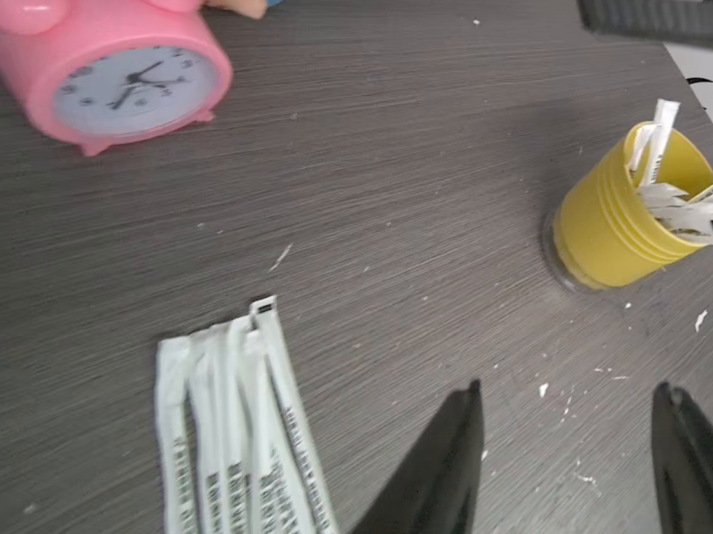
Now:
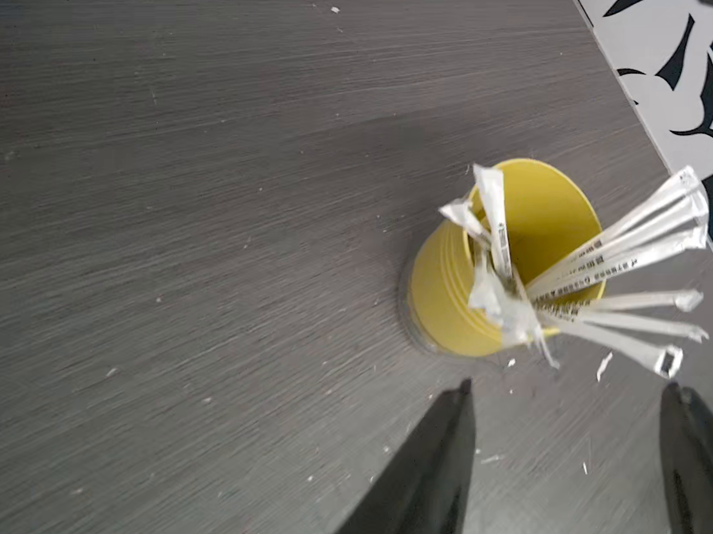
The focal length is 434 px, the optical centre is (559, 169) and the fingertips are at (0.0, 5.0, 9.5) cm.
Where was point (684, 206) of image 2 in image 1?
out of view
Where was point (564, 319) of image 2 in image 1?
[709, 235]
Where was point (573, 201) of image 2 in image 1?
[692, 160]
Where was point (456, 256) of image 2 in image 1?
[617, 186]
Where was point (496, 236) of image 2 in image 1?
[651, 169]
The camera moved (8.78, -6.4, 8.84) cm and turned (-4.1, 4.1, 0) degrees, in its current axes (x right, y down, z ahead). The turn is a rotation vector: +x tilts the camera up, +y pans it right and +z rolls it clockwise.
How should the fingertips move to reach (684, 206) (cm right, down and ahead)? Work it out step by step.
In image 1: out of view, so can't triangulate
Estimated depth ≈ 30.2 cm
Right of the camera = (x - centre x) · depth / focal length = (684 - 559) · 30.2 / 434 = 8.7 cm
Down from the camera = (y - centre y) · depth / focal length = (206 - 169) · 30.2 / 434 = 2.6 cm
Offset = (right, down, depth) - fingertips = (8.7, 2.6, 30.2) - (0.0, 5.0, 9.5) = (8.7, -2.4, 20.7) cm
Between the fingers? no
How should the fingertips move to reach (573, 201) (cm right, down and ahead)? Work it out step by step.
In image 1: (692, 160)
Lens distortion: small
Corrected for the turn = (692, 160) rotated by (4.1, -4.1, 0) degrees = (659, 129)
Shift in x = 659 - 573 = 86 px
Pixels from centre = 659 - 559 = 100 px
Depth = (focal length · move right - pixels from centre · move ahead) / shift = (434 · 8.78 - 100 · 8.84) / 86 = (3810.52 - 884) / 86 = 2926.52 / 86 = 34.0 cm
Right of the camera ≈ 1.0 cm
Down from the camera ≈ 2.4 cm
Offset = (right, down, depth) - fingertips = (1.0, 2.4, 34.0) - (0.0, 5.0, 9.5) = (1.0, -2.6, 24.5) cm
Between the fingers? no
